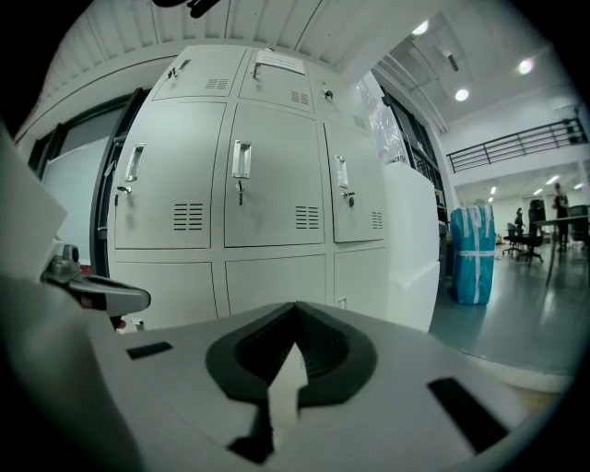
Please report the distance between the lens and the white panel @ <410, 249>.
~467 millimetres
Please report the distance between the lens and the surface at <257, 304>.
~310 millimetres
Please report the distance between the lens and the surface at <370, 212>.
~465 millimetres
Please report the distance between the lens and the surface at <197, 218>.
~273 millimetres
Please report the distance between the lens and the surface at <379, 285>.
~471 millimetres
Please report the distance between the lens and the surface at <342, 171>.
~427 millimetres
